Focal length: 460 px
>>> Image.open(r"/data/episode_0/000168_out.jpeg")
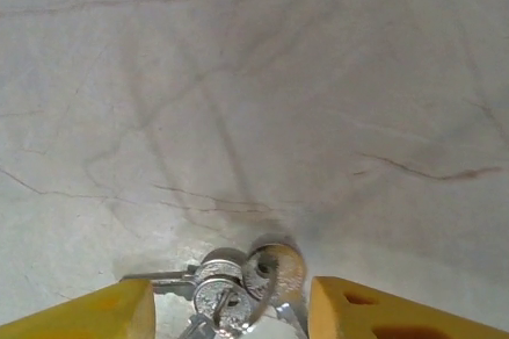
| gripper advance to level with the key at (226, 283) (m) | 0.02 |
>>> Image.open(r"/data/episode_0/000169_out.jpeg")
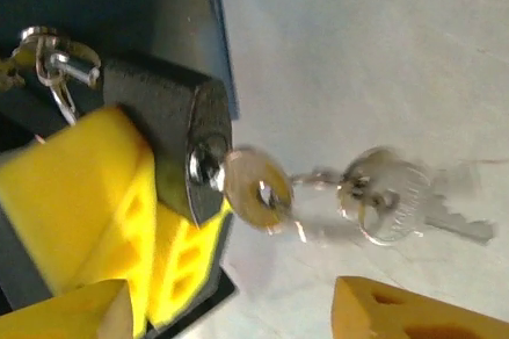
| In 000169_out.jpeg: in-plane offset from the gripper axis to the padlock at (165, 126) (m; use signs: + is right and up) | -0.01, 0.03 |
